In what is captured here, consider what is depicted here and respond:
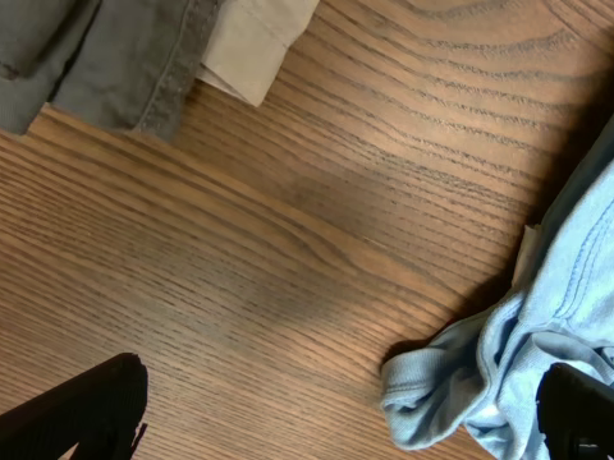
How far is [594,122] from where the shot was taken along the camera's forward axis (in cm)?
17.5

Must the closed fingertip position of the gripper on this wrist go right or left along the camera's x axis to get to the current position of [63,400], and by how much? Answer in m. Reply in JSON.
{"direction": "left", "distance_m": 0.049}

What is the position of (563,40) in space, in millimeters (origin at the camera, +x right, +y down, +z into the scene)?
(109, -81, 166)

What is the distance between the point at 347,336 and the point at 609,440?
143 millimetres

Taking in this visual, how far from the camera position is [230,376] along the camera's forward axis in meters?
0.21

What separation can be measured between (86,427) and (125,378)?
0.043 ft

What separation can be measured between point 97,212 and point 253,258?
0.07m

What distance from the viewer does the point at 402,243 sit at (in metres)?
0.19

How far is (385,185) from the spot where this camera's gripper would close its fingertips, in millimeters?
108

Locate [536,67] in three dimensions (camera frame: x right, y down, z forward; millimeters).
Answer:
(99, -70, 170)

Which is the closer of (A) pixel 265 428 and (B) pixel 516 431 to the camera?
(B) pixel 516 431

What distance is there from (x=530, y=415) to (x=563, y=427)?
0.12 metres

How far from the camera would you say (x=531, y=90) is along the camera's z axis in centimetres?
17.2

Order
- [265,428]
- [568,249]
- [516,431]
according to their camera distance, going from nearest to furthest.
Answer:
[568,249] < [516,431] < [265,428]

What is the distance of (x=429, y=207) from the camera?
0.19 metres

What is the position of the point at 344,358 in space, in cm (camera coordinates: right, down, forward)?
(1.9, 6.5, 20.8)

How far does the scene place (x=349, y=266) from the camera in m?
0.20

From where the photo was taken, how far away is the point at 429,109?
0.18m

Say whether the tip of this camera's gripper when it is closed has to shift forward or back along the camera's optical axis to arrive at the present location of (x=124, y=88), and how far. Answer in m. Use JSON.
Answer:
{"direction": "forward", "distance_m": 0.038}

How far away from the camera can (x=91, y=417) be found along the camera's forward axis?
80mm

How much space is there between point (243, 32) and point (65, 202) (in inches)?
4.22

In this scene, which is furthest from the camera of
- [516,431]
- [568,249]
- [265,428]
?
[265,428]

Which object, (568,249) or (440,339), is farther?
(440,339)

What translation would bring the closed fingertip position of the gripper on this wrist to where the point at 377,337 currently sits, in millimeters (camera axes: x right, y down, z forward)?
(28, 20, 110)

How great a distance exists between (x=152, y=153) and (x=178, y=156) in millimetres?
11

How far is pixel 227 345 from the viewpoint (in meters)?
0.21

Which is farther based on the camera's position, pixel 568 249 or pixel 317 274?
pixel 317 274
